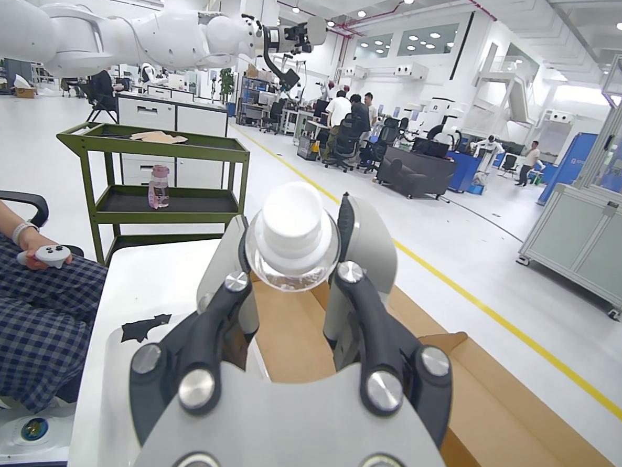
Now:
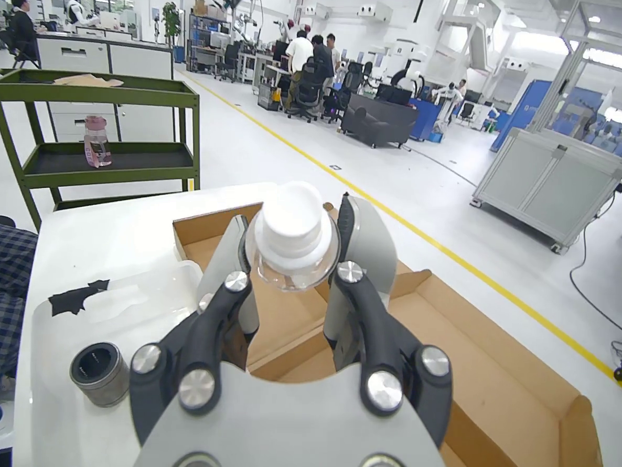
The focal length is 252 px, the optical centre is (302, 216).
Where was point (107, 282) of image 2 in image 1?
[169, 316]
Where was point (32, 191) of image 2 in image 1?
[100, 226]
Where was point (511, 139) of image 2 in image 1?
[557, 195]
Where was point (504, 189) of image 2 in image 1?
[553, 246]
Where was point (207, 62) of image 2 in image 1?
[255, 117]
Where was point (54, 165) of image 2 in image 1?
[120, 204]
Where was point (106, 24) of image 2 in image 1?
[172, 84]
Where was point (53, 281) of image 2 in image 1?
[118, 310]
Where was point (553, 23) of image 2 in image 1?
[596, 75]
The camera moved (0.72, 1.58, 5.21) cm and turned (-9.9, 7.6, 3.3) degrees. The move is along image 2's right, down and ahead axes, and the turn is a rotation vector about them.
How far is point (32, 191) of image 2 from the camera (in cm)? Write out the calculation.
In image 1: (100, 226)
Lens distortion: too large to triangulate
Estimated depth ≈ 138.9 cm
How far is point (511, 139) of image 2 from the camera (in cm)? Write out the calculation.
In image 1: (557, 195)
Lens distortion: too large to triangulate
Estimated depth ≈ 208.7 cm
